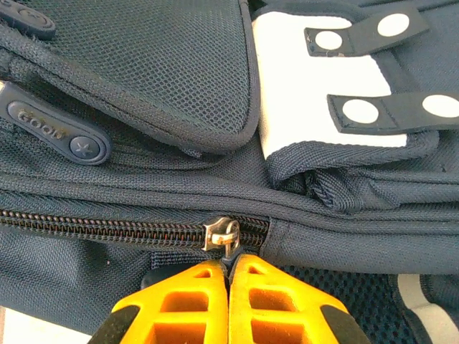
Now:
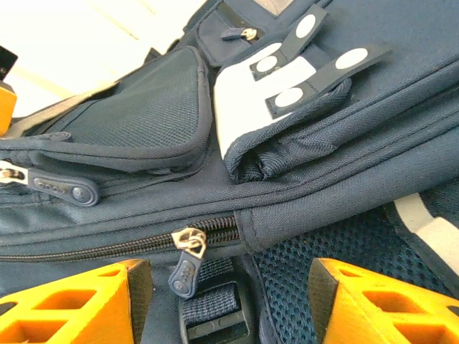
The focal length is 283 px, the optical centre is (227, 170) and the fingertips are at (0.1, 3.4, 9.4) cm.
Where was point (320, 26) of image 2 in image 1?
[411, 37]
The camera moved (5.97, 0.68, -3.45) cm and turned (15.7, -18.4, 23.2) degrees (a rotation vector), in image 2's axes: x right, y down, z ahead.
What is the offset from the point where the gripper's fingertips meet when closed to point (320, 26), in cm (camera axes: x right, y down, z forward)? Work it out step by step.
Same point in image 1: (411, 37)
Lens distortion: small
Without the rotation = (411, 37) rotated by (-15.7, 18.4, -23.2) degrees = (466, 14)
Disparity in x = 466 - 320 = 146 px
Pixels from centre = 466 - 227 = 239 px
Depth = (focal length * move right - pixels from centre * move ahead) / disparity = (283 * 5.97 - 239 * (-3.45)) / 146 = (1689.51 - (-824.55)) / 146 = 2514.06 / 146 = 17.2 cm
Right of the camera = (x - centre x) * depth / focal length = (320 - 227) * 17.2 / 283 = 5.7 cm
Down from the camera = (y - centre y) * depth / focal length = (26 - 170) * 17.2 / 283 = -8.8 cm
From the fingertips = (right, down, depth) - fingertips = (5.7, -8.8, 17.2) - (0.1, 3.4, 9.4) = (5.6, -12.2, 7.8) cm
Between the fingers? no
